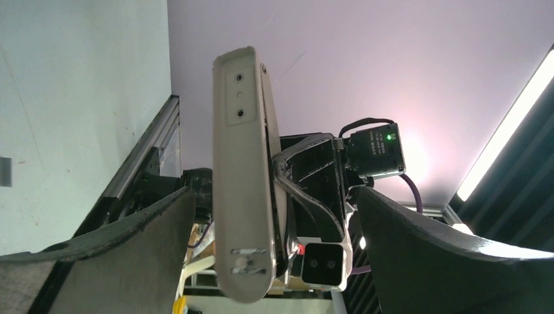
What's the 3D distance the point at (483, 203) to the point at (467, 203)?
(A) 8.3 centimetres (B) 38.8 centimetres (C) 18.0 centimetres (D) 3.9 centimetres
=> C
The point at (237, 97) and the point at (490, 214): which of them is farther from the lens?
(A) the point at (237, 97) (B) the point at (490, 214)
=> B
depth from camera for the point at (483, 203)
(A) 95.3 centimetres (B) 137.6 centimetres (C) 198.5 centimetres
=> C
